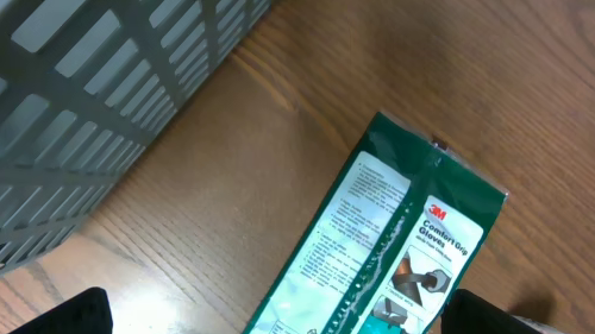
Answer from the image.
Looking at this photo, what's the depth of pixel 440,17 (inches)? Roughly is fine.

15 inches

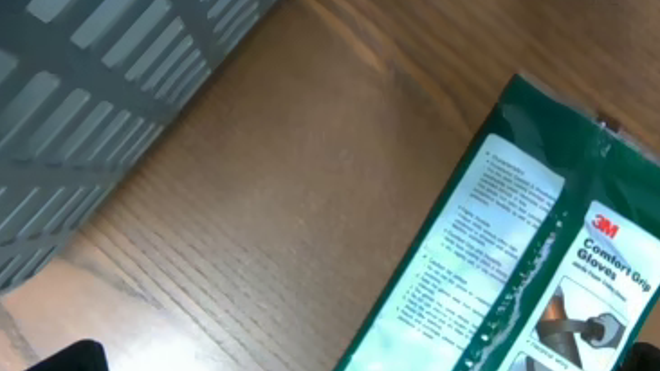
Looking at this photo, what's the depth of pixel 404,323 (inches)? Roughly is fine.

13 inches

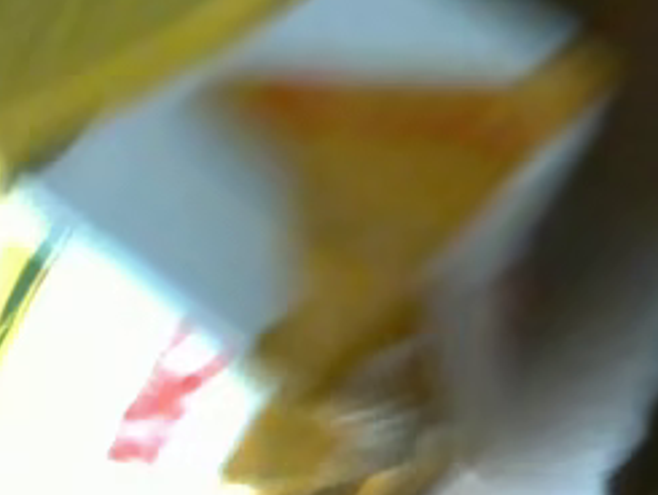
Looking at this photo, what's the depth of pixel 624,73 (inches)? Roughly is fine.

3 inches

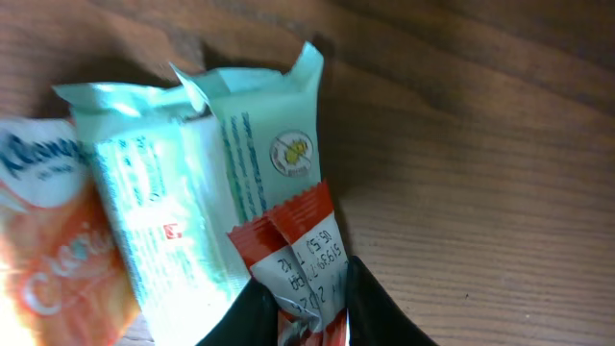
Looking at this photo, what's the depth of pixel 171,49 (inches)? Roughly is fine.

4 inches

